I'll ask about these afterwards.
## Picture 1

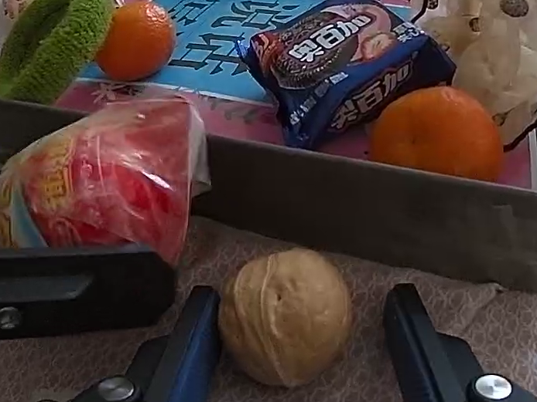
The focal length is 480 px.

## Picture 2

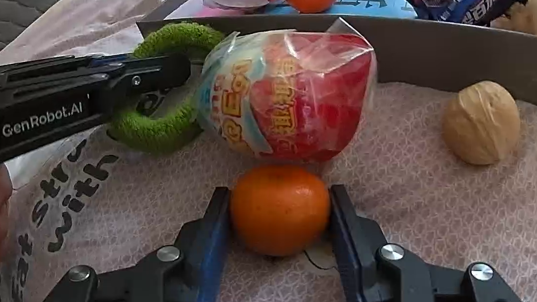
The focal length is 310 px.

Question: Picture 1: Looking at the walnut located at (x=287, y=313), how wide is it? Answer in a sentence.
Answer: Side to side, the width of the walnut located at (x=287, y=313) is about 0.031 meters.

